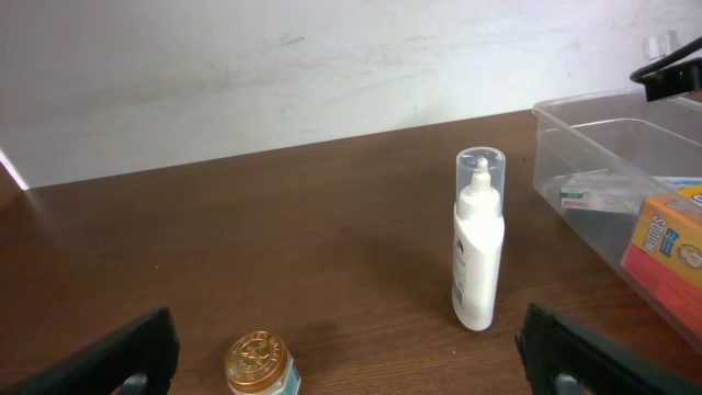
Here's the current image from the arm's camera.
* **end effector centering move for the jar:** 2.2 inches to the left and 4.6 inches down
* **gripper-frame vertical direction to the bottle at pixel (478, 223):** down
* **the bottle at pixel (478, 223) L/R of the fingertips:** right
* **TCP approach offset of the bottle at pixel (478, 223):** 4.9 inches
